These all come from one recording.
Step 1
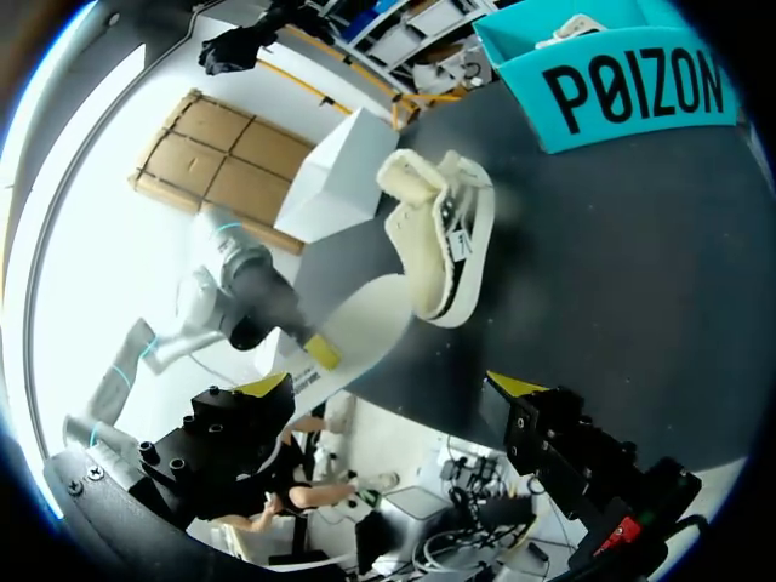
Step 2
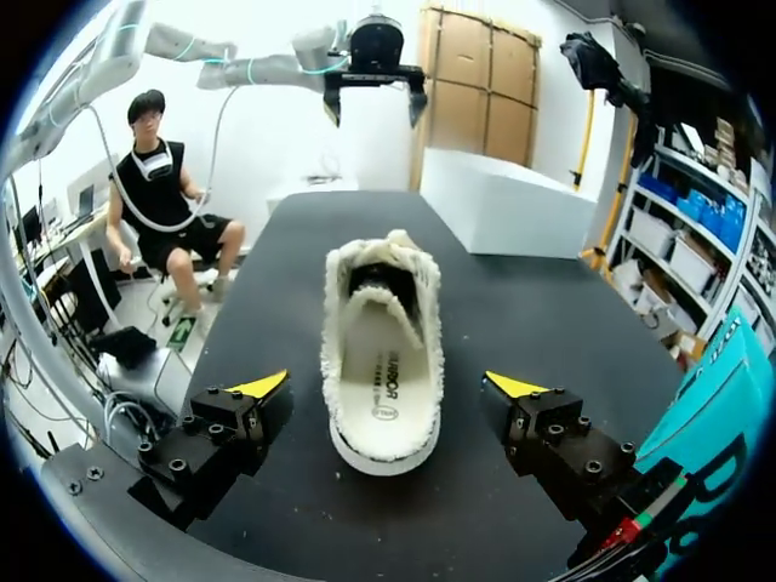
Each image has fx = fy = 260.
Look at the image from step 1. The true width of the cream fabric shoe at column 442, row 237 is 5.2 inches.
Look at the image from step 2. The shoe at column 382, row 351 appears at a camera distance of 8.1 inches.
